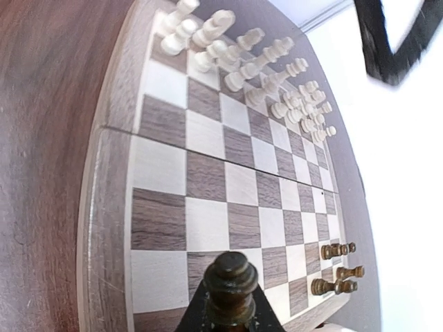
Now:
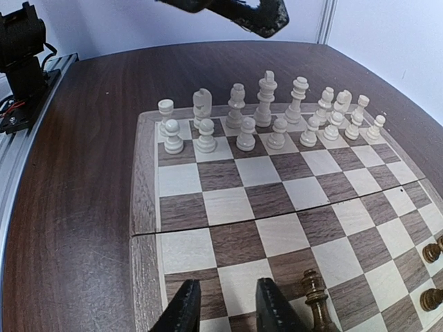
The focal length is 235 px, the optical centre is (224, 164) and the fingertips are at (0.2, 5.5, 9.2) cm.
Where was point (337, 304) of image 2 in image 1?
[265, 264]
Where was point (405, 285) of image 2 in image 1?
[306, 268]
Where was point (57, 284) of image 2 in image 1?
out of view
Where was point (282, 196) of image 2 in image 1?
[248, 150]
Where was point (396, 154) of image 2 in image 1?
[326, 163]
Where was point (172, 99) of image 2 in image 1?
out of view
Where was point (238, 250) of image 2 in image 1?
[206, 185]
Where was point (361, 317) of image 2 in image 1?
[277, 281]
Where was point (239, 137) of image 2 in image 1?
[232, 75]
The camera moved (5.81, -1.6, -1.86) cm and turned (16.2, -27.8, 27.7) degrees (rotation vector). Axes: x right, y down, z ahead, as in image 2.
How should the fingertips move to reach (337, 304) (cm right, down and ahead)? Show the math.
Match in image 1: (265, 264)
Lens distortion: noticeable, but triangulation still works here
Without the rotation = (265, 264) rotated by (-16.2, 27.8, -27.7) degrees = (525, 321)
Disparity in x = 525 - 337 = 188 px
Pixels from centre = 525 - 224 = 301 px
Depth = (focal length * move right - pixels from centre * move ahead) / disparity = (235 * 5.81 - 301 * (-1.86)) / 188 = (1365.35 - (-559.86)) / 188 = 1925.21 / 188 = 10.2 cm
Right of the camera ~ 6.1 cm
Down from the camera ~ 7.6 cm
Offset = (right, down, depth) - fingertips = (6.1, 7.6, 10.2) - (0.2, 5.5, 9.2) = (5.9, 2.1, 1.0) cm
Between the fingers? no
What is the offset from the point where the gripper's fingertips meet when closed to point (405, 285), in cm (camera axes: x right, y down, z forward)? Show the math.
Match in image 1: (306, 268)
Lens distortion: too large to triangulate
Estimated depth ~ 11.5 cm
Right of the camera ~ 12.7 cm
Down from the camera ~ 8.5 cm
Offset = (right, down, depth) - fingertips = (12.7, 8.5, 11.5) - (0.2, 5.5, 9.2) = (12.5, 3.0, 2.3) cm
Between the fingers? no
